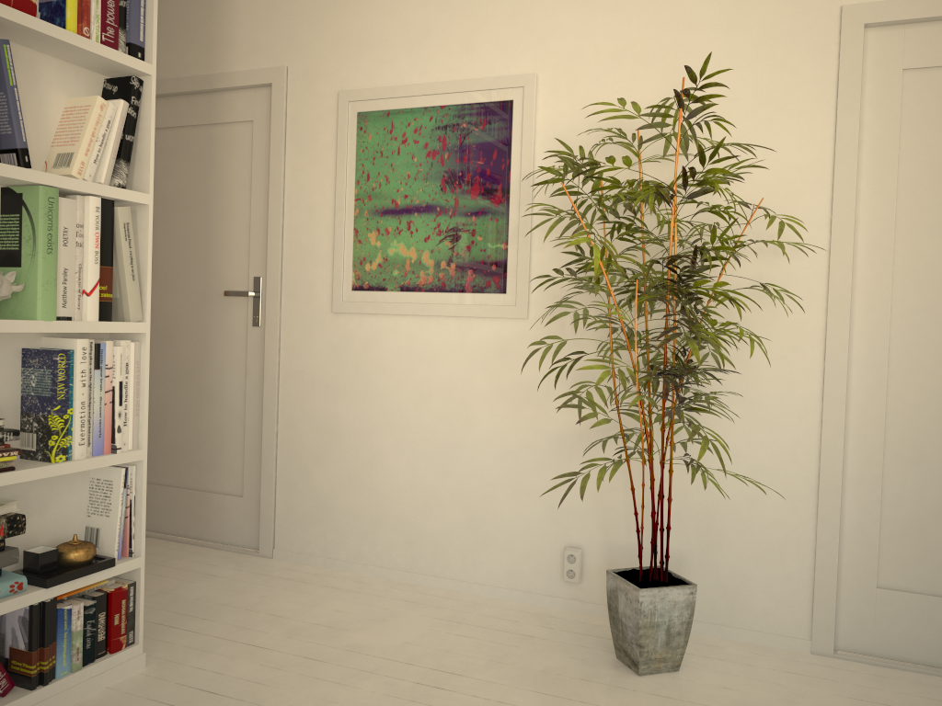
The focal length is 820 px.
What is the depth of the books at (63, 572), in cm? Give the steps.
Edge pixels: (26, 578), (115, 562)
Actual size ≈ 23.6 cm
Apparent size = √((115 - 26)² + (578 - 562)²) = 90 px
Distance from the camera = focal length × actual size / apparent size = 820 × 23.6 / 90 = 215.0 cm
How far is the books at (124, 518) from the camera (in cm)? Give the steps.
Edge pixels: (123, 466), (124, 556)
Actual size ≈ 25.3 cm
Apparent size = √((124 - 123)² + (556 - 466)²) = 90 px
Distance from the camera = focal length × actual size / apparent size = 820 × 25.3 / 90 = 230.5 cm
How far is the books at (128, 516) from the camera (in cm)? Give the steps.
Edge pixels: (131, 465), (127, 555)
Actual size ≈ 25.8 cm
Apparent size = √((131 - 127)² + (555 - 465)²) = 90 px
Distance from the camera = focal length × actual size / apparent size = 820 × 25.8 / 90 = 235.1 cm
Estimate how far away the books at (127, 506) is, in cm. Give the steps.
Edge pixels: (127, 466), (124, 557)
Actual size ≈ 25.9 cm
Apparent size = √((127 - 124)² + (557 - 466)²) = 91 px
Distance from the camera = focal length × actual size / apparent size = 820 × 25.9 / 91 = 233.4 cm
